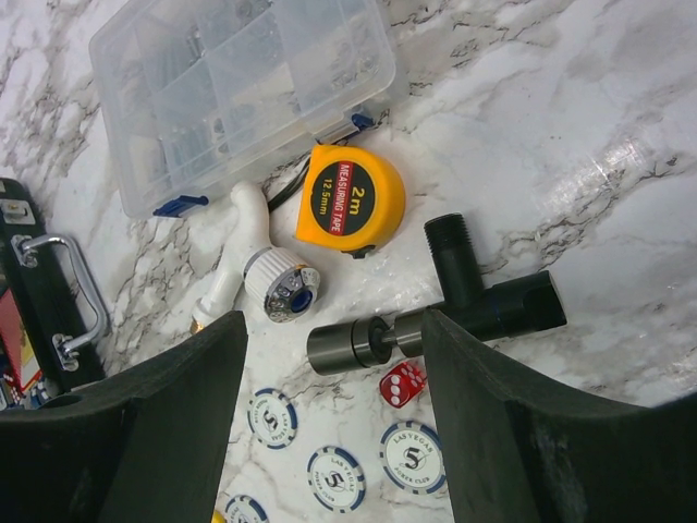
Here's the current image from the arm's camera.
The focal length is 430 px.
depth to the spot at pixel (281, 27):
224mm.
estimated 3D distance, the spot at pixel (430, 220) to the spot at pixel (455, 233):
14mm.
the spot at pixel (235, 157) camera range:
240mm.
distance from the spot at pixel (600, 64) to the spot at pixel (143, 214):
265mm.
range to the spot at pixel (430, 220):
208mm.
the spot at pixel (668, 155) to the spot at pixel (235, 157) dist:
208mm.
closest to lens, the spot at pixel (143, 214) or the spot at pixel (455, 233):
The spot at pixel (455, 233).
